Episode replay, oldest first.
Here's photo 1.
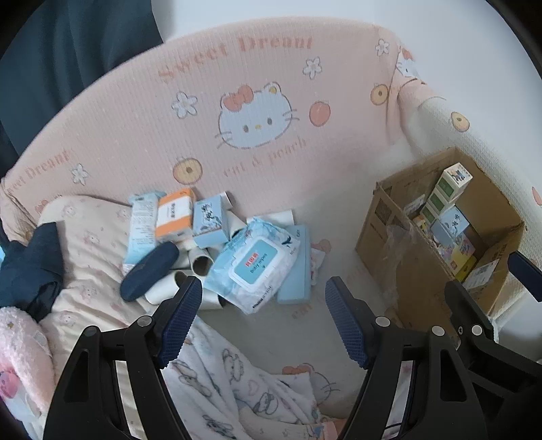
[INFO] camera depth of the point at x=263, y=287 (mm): 340
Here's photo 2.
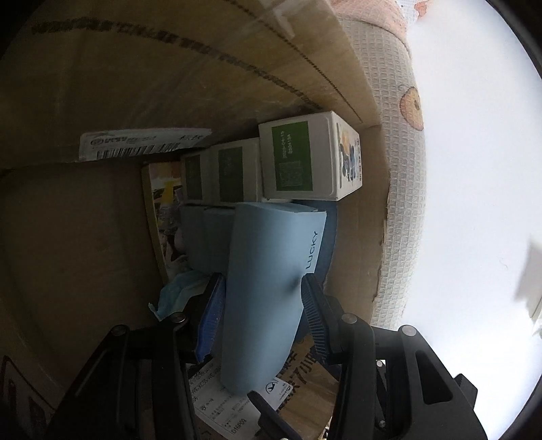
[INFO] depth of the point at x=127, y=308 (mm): 125
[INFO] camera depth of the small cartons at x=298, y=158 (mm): 106
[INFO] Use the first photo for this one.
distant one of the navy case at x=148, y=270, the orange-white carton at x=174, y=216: orange-white carton
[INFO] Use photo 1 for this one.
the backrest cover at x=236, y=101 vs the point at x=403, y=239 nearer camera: point at x=403, y=239
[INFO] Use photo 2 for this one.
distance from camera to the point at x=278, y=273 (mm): 106
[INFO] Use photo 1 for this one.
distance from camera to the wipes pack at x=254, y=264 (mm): 356
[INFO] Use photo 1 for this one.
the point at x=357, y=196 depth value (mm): 488
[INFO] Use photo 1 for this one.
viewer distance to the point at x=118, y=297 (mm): 316
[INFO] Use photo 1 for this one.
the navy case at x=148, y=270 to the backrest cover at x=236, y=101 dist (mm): 391
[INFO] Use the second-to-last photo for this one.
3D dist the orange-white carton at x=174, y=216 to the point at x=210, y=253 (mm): 111
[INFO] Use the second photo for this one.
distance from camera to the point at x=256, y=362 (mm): 112
